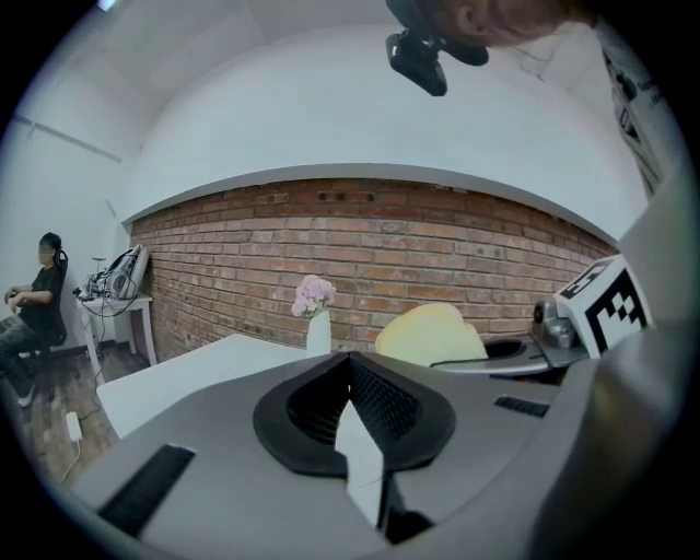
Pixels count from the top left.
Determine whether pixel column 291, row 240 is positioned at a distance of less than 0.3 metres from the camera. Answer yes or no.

No.

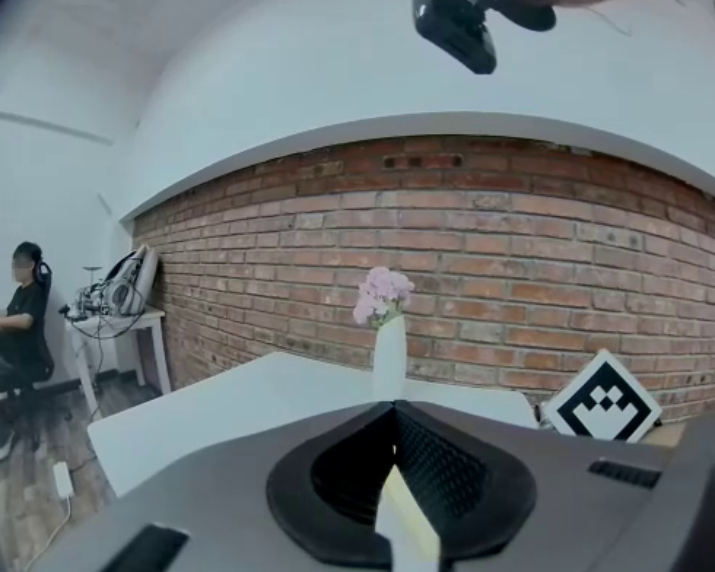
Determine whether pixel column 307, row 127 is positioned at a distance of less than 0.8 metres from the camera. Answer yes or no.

Yes.

